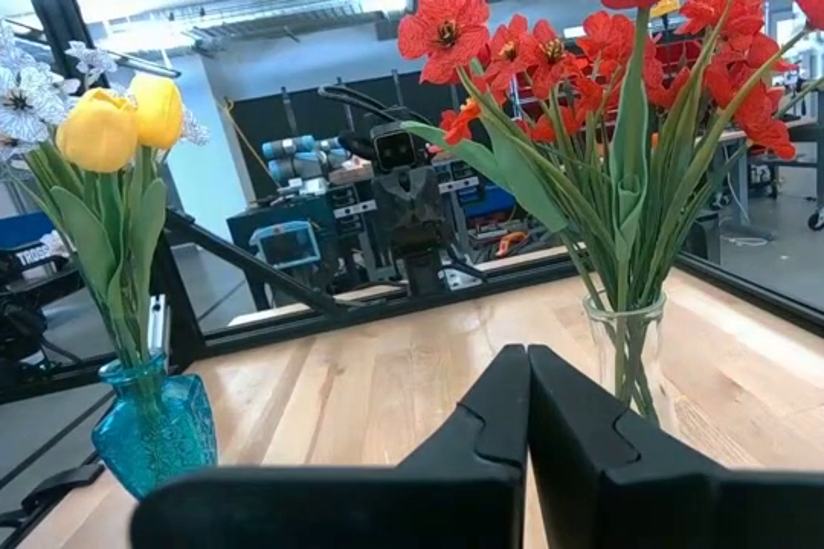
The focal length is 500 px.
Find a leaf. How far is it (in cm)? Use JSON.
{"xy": [84, 227], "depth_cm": 30.7}
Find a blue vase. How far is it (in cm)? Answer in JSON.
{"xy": [154, 443], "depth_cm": 36.7}
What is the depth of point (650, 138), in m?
0.246
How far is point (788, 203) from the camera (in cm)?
376.3
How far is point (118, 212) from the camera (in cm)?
31.4
